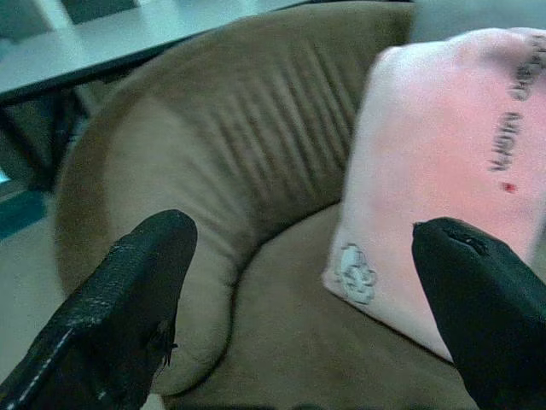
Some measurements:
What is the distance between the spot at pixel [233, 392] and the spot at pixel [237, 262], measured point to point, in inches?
8.6in.

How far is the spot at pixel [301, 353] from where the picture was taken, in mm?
504mm.

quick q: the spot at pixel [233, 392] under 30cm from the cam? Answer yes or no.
No.

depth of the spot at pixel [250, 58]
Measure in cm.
62.3cm.

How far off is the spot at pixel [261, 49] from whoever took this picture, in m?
0.630m.

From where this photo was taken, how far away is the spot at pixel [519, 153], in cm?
34.2cm.

